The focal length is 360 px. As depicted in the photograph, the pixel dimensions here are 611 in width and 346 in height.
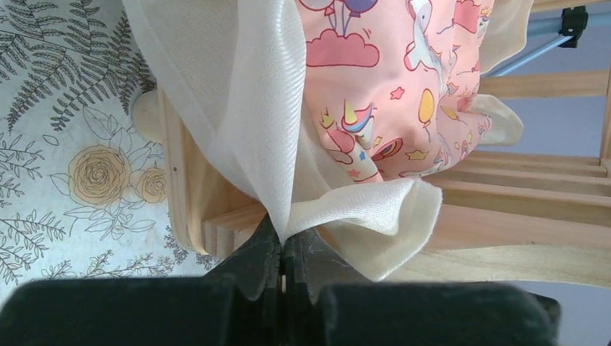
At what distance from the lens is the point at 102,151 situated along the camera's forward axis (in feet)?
0.75

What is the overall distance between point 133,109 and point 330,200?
7.25 inches

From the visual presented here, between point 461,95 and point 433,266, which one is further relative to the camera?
point 461,95

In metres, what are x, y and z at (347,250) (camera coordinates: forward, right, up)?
(0.137, 0.016, -0.029)

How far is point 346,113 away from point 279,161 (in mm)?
46

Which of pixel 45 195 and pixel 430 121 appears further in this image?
pixel 45 195

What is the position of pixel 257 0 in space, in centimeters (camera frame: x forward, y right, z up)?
(11.2, -1.5, 5.4)

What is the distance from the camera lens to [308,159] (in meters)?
0.14

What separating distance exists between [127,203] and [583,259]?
255 mm

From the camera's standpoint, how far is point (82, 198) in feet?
0.72

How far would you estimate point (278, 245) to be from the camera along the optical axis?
10.1cm

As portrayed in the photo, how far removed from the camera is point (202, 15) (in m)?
0.12

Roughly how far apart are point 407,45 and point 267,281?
11.7cm

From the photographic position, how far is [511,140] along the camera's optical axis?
381 millimetres

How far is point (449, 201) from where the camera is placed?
0.23 m

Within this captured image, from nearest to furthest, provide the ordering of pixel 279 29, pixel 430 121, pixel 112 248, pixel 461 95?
1. pixel 279 29
2. pixel 430 121
3. pixel 112 248
4. pixel 461 95

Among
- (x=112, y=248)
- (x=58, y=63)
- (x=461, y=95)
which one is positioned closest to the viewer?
(x=58, y=63)

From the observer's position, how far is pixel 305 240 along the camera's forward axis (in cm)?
10.4

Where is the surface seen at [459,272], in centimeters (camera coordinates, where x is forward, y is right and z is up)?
(14.6, 6.2, -4.0)

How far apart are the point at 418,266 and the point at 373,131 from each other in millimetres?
58

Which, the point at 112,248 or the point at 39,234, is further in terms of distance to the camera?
the point at 112,248

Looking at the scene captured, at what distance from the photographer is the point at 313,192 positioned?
14.4 centimetres

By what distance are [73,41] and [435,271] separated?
0.765ft
